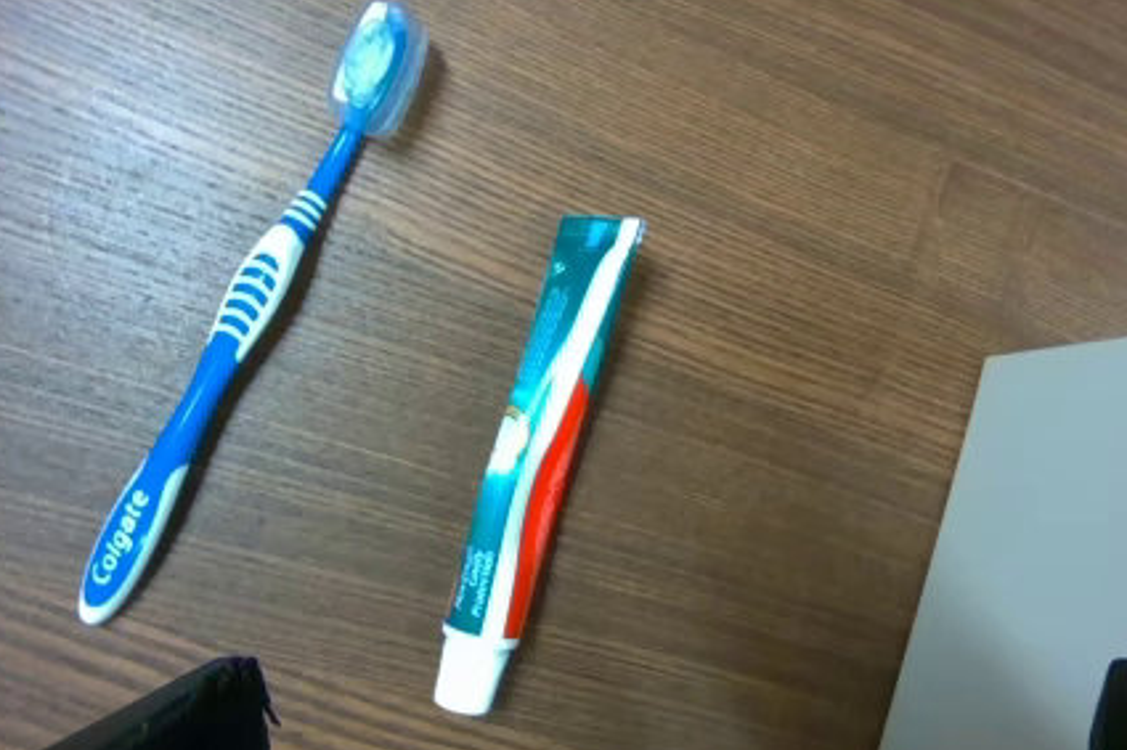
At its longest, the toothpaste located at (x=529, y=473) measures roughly 14.3 cm.
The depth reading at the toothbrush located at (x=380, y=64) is 22.9 cm.
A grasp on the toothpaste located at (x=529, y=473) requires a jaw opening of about 2.2 cm.
